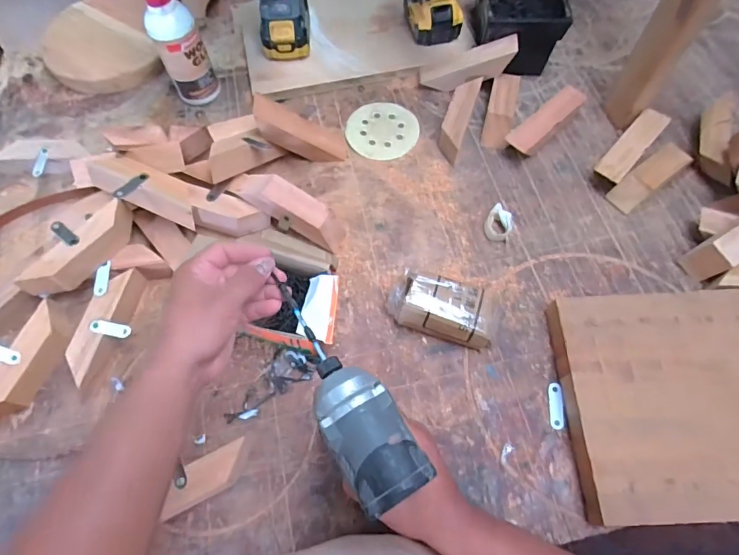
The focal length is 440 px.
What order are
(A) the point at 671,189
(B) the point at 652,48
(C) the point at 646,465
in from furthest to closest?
(A) the point at 671,189
(B) the point at 652,48
(C) the point at 646,465

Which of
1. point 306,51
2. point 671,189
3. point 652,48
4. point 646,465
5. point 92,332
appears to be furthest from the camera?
point 306,51

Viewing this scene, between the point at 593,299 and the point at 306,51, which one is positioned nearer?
the point at 593,299

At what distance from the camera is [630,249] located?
0.641 metres

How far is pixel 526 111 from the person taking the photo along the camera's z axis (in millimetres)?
752

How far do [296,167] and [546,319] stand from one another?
442mm

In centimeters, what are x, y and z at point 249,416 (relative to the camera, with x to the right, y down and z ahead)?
(-14.9, 17.2, 55.0)

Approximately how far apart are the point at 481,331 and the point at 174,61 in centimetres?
60.9

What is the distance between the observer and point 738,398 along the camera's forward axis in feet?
1.674

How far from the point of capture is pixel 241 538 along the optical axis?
1.636ft

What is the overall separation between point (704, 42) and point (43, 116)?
3.841ft

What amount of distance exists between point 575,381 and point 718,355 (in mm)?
180

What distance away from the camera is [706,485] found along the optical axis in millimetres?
473

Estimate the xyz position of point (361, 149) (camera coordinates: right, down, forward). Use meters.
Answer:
(-0.013, -0.208, 0.722)

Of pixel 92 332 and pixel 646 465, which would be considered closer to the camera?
pixel 646 465

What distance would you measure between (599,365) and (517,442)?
0.134 m

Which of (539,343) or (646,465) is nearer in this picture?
(646,465)

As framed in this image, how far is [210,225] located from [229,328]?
1.019 feet

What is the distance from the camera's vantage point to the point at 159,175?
0.580 metres

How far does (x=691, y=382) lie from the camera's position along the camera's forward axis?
0.515 m

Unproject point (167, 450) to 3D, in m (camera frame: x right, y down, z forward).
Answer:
(-0.153, 0.131, 0.335)

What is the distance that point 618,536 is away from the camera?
1304 mm

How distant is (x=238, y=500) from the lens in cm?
51.8
